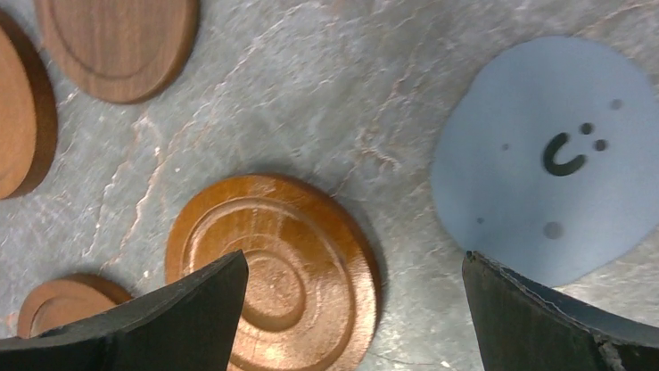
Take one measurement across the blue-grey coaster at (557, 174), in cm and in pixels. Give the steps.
Real span ~ 8.2 cm
Opposite edges: (463, 98), (655, 226)
Span in pixels = sqrt((655 - 463)**2 + (226 - 98)**2) = 231 px
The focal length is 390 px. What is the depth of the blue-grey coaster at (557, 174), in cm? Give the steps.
Depth = focal length * real span / span in pixels = 390 * 8.2 / 231 = 13.8 cm
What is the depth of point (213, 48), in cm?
17.0
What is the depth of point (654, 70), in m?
0.126
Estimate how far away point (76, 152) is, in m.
0.206
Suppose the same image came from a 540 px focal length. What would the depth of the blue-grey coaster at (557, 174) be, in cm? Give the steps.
Depth = focal length * real span / span in pixels = 540 * 8.2 / 231 = 19.2 cm
